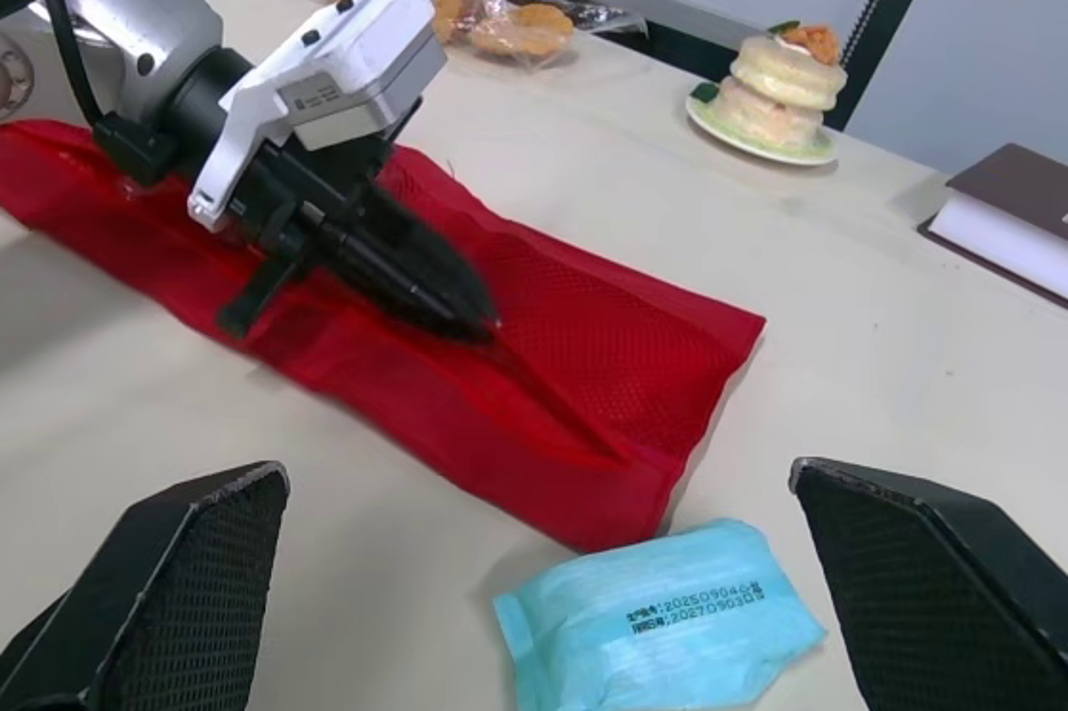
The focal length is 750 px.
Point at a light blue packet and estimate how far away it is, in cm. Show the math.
Position in the image: (683, 622)
Edge pixels: (637, 546), (681, 709)
Apparent span = sqrt((681 - 637)**2 + (709 - 546)**2) = 169 px
True span ~ 4.7 cm
Distance = focal length * true span / apparent span = 750 * 4.7 / 169 = 20.9 cm
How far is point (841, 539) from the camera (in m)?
0.090
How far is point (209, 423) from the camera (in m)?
0.247
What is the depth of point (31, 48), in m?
0.239
